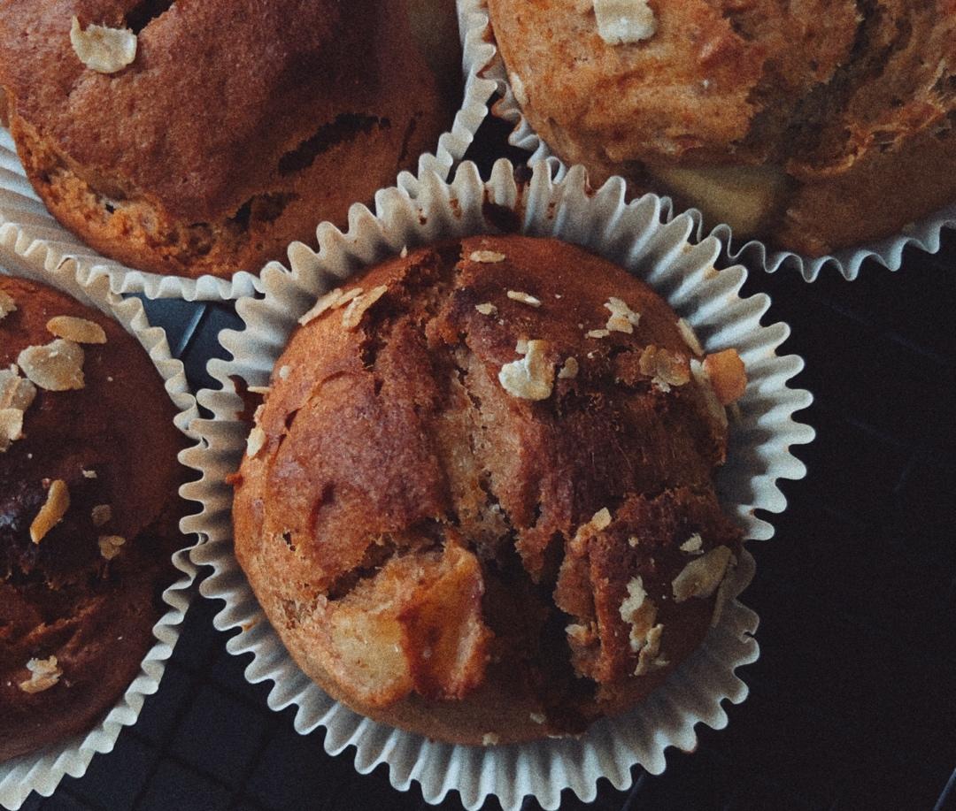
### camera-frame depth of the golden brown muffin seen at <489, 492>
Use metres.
About 0.165 m

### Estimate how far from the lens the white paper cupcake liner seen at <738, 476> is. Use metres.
About 0.182 m

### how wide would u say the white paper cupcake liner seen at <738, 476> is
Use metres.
About 0.073 m

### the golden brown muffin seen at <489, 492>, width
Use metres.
About 0.057 m

